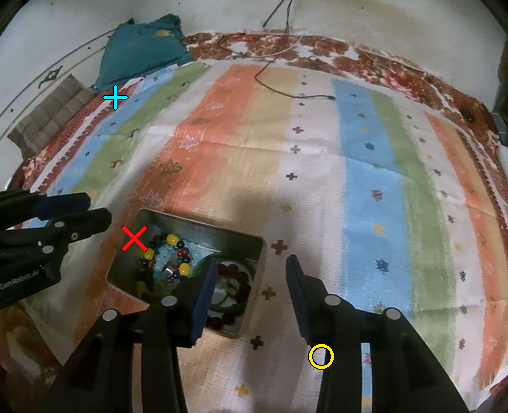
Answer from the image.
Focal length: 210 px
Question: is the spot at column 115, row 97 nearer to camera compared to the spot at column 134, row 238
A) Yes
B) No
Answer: B)

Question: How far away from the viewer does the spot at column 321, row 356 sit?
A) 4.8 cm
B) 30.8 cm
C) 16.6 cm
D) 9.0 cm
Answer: C)

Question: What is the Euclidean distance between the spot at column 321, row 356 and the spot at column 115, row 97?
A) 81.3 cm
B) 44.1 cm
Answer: A)

